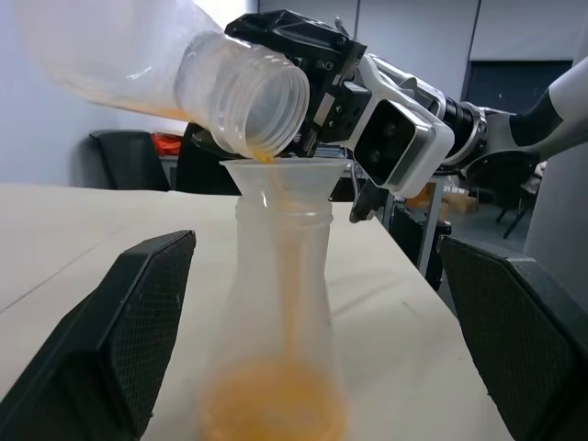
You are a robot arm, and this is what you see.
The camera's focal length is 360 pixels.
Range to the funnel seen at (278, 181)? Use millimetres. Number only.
147
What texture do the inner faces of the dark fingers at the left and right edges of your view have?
They have a fine, bumpy grid-like texture.
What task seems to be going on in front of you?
Pouring orange liquid into a bottle
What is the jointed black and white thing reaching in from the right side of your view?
A robot arm
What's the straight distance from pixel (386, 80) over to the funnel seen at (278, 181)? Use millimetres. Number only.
107
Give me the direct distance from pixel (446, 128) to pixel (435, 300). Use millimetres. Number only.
217
